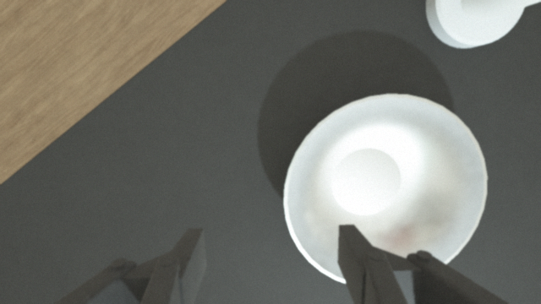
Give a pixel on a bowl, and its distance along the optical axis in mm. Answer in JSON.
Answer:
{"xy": [386, 181], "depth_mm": 321}

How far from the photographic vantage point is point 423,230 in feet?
1.022

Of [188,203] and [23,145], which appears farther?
[23,145]

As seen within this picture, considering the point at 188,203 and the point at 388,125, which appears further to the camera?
the point at 188,203

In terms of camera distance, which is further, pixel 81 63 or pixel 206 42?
pixel 81 63

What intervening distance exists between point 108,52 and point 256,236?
3.359 ft

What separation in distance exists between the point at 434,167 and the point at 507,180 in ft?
0.336

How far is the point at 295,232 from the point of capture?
0.280 m

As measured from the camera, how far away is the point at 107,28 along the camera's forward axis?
1.021 metres

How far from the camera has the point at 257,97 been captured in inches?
12.01

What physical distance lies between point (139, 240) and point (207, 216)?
0.088 metres

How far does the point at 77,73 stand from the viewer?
3.442ft

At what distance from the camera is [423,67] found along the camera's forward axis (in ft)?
0.990

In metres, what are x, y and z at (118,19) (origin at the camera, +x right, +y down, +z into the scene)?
(-0.549, -0.479, 1.016)

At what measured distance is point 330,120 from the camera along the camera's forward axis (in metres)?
0.270

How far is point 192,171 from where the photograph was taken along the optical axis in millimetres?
319

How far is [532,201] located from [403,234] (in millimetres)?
163

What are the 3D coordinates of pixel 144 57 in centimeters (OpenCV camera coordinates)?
(-46.6, -35.0, 104.2)
